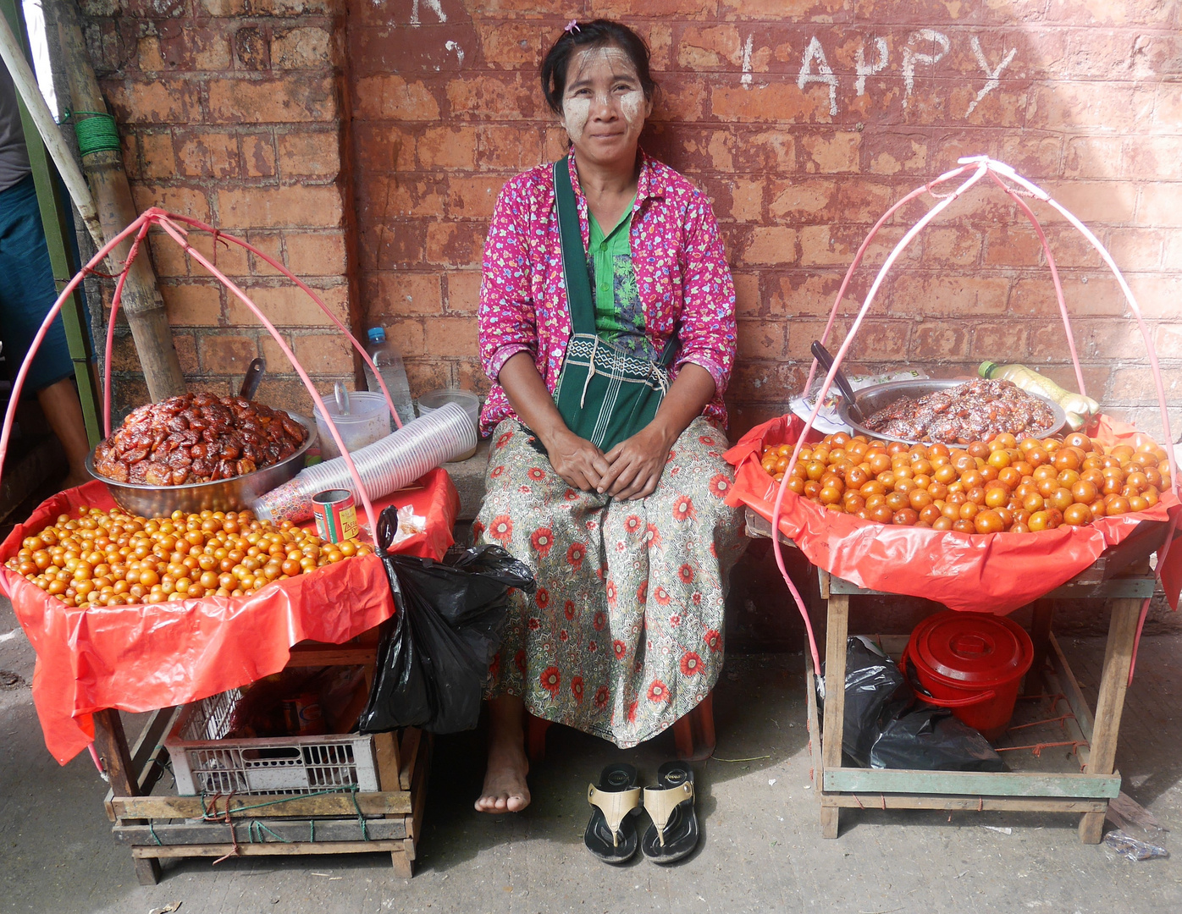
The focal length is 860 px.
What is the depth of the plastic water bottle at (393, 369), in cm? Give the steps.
Edges: (380, 326), (404, 424)
Real size ≈ 35.3 cm
Apparent size = sqrt((404 - 380)^2 + (424 - 326)^2) = 101 px
Distance from the camera = focal length * real size / apparent size = 860 * 35.3 / 101 = 300.6 cm
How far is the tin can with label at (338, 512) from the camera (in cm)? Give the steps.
Edges: (330, 489), (339, 542)
Real size ≈ 12.1 cm
Apparent size = sqrt((339 - 330)^2 + (542 - 489)^2) = 54 px
Distance from the camera = focal length * real size / apparent size = 860 * 12.1 / 54 = 192.7 cm
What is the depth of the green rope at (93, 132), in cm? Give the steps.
Edges: (58, 123), (116, 123)
Real size ≈ 17.2 cm
Apparent size = 116 - 58 = 58 px
Distance from the camera = focal length * real size / apparent size = 860 * 17.2 / 58 = 255.0 cm
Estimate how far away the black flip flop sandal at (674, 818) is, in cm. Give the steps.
Edges: (671, 761), (671, 862)
Real size ≈ 25.6 cm
Apparent size = 862 - 761 = 101 px
Distance from the camera = focal length * real size / apparent size = 860 * 25.6 / 101 = 218.0 cm
